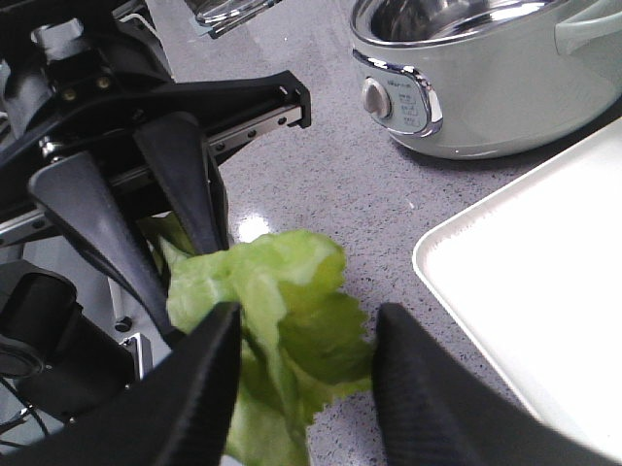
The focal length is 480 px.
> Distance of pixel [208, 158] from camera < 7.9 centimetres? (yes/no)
no
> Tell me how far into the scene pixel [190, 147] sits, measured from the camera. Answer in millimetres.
170 millimetres
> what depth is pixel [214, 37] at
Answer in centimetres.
104.9 centimetres
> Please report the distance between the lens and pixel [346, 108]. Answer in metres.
0.629 metres
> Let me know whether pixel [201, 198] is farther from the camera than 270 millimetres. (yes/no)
no
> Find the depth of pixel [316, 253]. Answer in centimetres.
9.6 centimetres
